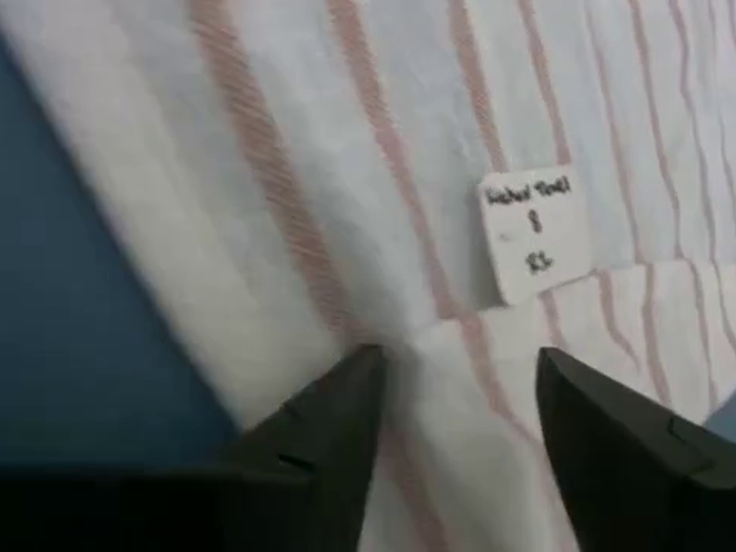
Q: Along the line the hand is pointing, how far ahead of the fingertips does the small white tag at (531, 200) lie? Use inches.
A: 1.9 inches
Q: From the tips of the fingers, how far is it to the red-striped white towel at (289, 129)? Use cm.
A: 6.0 centimetres
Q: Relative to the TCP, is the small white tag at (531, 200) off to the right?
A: yes
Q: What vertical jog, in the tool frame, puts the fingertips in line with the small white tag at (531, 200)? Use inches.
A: 1.0 inches up
